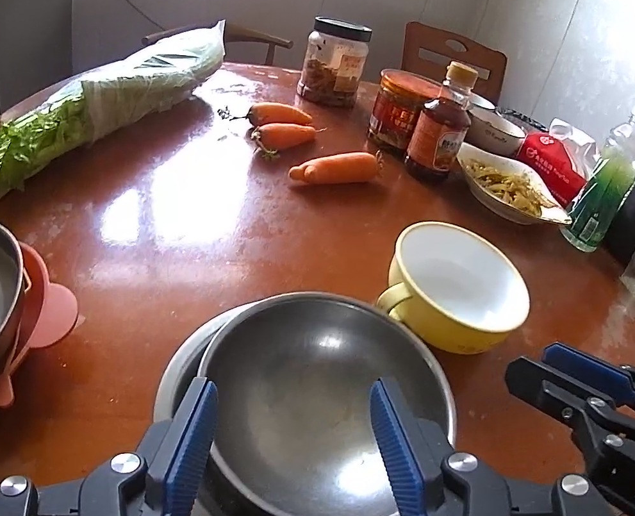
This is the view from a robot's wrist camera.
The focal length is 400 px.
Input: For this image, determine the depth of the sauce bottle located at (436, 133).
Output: about 42.7 centimetres
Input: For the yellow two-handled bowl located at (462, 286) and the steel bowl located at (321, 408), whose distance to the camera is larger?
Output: the yellow two-handled bowl
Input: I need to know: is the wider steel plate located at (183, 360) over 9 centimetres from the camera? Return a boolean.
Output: true
